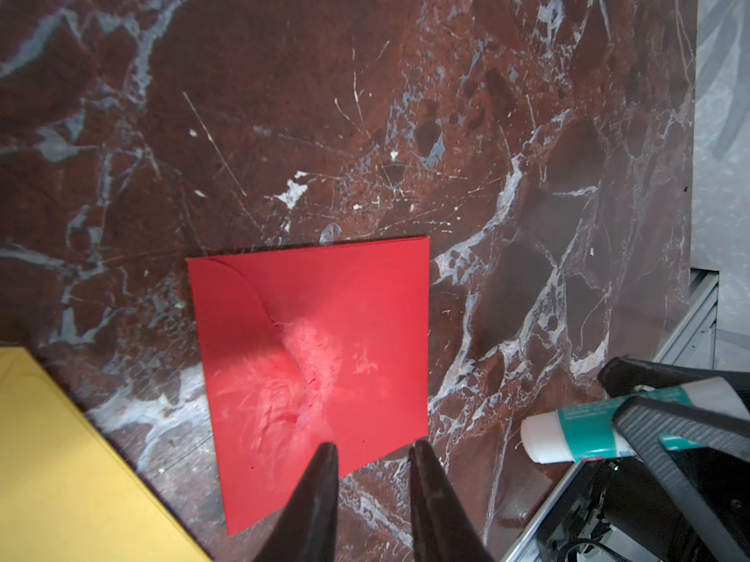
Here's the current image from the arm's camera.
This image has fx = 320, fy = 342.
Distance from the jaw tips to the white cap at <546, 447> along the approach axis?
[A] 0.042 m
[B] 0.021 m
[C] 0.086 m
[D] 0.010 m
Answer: A
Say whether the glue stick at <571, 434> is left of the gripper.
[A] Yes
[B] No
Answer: B
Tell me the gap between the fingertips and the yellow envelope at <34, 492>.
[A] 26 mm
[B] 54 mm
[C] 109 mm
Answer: C
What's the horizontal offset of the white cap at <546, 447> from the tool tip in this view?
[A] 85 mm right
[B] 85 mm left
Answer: A
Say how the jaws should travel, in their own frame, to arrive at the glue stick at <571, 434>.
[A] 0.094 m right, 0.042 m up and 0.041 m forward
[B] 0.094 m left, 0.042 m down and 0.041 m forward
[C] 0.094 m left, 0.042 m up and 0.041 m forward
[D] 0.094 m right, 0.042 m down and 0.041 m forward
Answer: D
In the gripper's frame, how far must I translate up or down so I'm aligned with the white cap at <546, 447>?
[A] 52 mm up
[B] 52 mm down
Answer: B
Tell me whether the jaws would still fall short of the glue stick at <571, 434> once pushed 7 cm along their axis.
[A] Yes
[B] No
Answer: B
